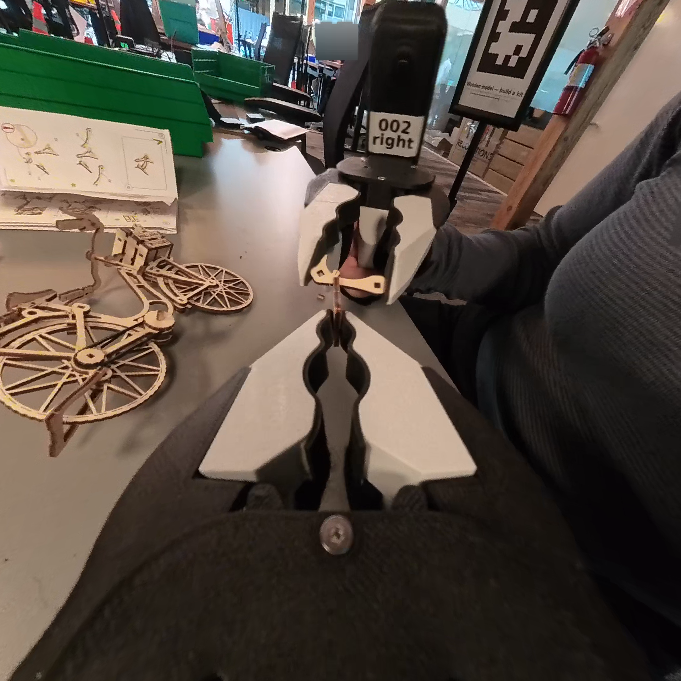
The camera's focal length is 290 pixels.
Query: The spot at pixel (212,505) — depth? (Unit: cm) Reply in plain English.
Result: Measured from the camera, the spot at pixel (212,505) is 5.8 cm away.
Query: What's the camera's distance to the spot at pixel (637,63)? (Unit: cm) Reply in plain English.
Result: The spot at pixel (637,63) lies at roughly 236.5 cm from the camera.
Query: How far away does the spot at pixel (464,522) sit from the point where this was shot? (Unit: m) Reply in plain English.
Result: In this image, the depth of the spot at pixel (464,522) is roughly 0.054 m.
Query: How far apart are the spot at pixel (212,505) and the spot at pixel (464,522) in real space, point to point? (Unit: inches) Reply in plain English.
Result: The vector from the spot at pixel (212,505) to the spot at pixel (464,522) has a length of 2.0 in.
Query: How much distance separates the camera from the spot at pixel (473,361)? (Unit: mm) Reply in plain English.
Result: From the viewpoint of this photo, the spot at pixel (473,361) is 340 mm away.
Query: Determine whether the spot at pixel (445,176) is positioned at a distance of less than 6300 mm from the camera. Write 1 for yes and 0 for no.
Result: 1
